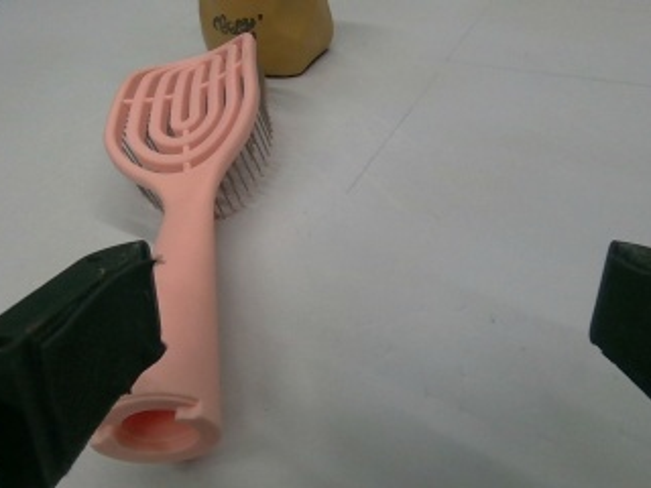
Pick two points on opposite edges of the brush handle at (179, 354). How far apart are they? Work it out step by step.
Physical span ≈ 7.4 cm
Edges: (150, 460), (213, 233)
Span in pixels = √((213 − 150)² + (460 − 233)²) = 236 px
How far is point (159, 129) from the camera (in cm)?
19.4
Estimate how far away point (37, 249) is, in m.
0.20
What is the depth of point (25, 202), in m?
0.22
